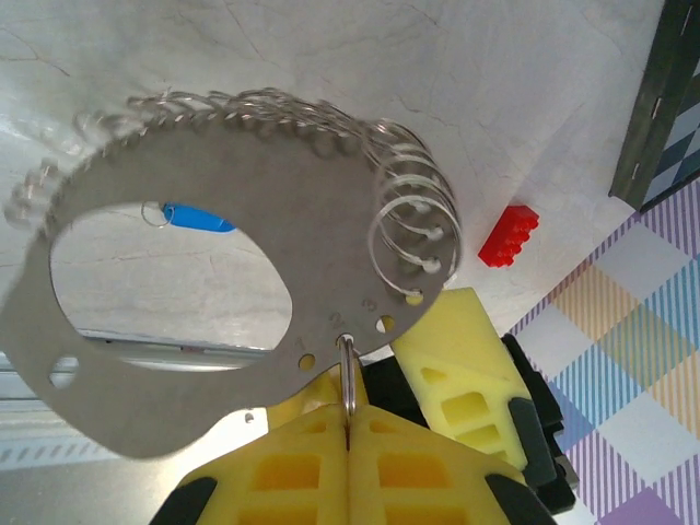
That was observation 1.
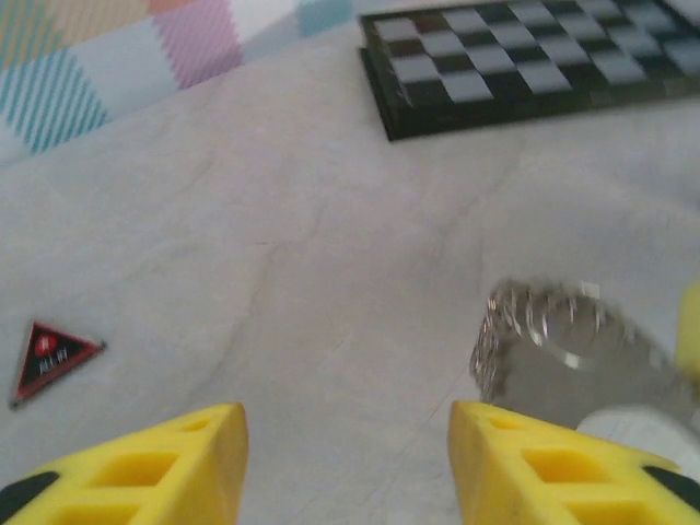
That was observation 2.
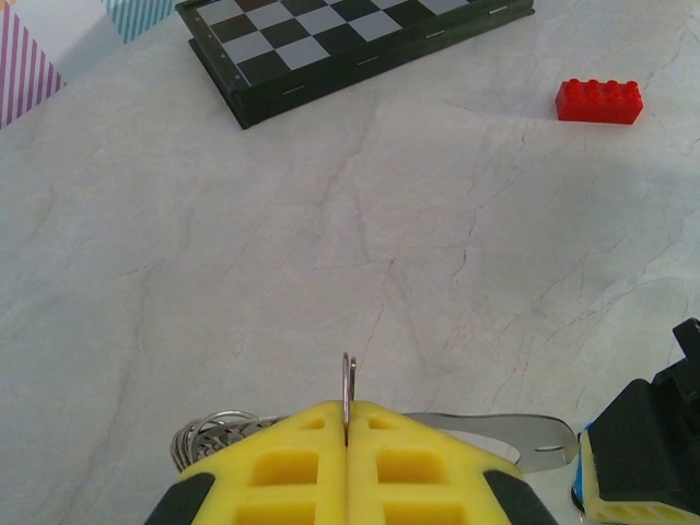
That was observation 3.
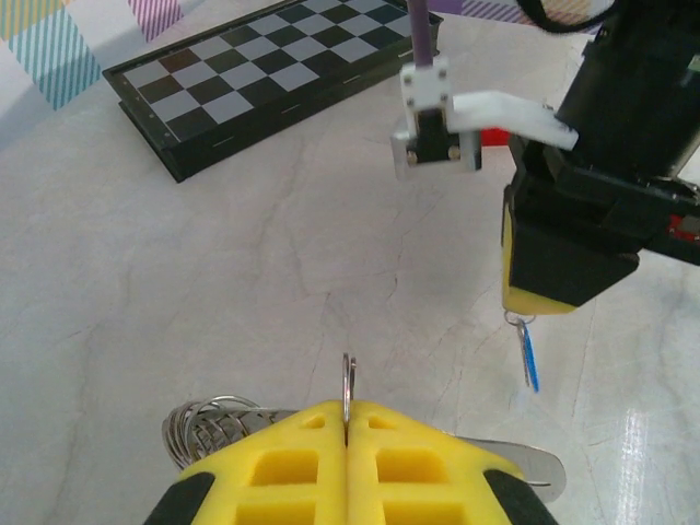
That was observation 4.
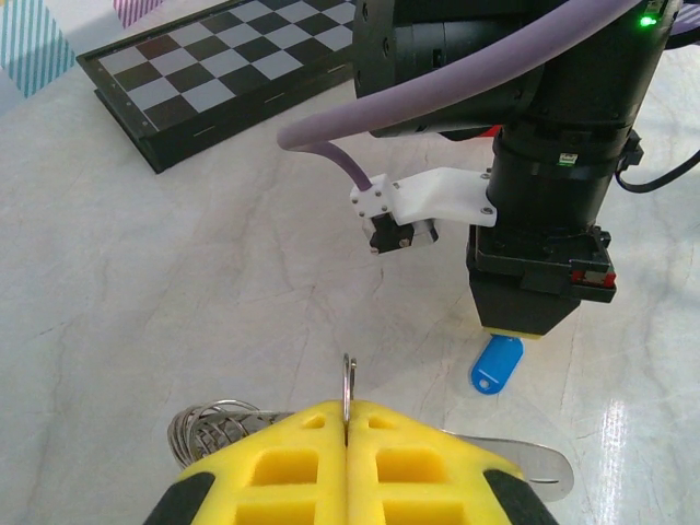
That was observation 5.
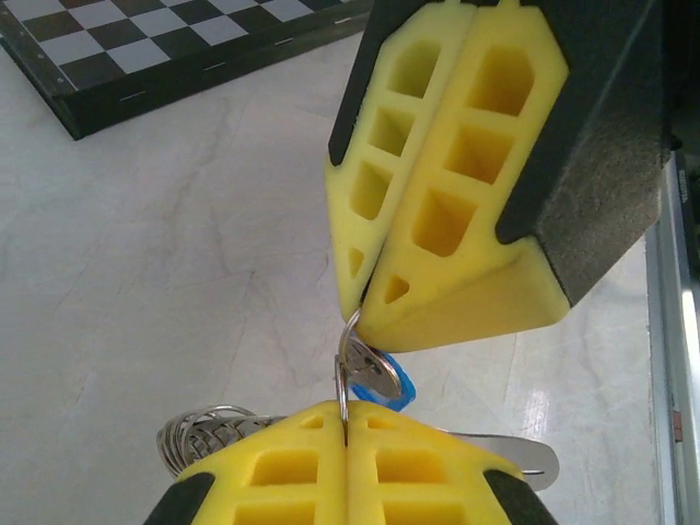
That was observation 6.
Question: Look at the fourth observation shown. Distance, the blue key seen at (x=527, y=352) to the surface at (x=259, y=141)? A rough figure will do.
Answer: 13 inches

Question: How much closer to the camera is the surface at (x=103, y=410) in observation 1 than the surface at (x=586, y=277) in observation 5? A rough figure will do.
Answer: 3 inches

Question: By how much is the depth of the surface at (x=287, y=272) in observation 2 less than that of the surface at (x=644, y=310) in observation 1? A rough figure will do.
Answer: 10 inches

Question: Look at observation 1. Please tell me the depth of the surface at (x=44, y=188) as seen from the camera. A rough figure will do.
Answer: 8 inches

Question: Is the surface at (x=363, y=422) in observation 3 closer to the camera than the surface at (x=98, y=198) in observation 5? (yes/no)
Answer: yes

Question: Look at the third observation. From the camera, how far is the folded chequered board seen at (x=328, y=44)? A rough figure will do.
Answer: 16 inches

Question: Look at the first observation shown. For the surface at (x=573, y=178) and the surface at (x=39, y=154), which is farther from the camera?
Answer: the surface at (x=573, y=178)

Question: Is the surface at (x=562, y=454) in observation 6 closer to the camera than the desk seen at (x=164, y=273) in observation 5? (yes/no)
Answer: yes

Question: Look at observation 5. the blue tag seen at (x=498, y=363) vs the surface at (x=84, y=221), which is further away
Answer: the surface at (x=84, y=221)

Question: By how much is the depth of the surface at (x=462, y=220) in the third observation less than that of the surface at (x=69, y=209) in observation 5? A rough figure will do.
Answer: 2 inches

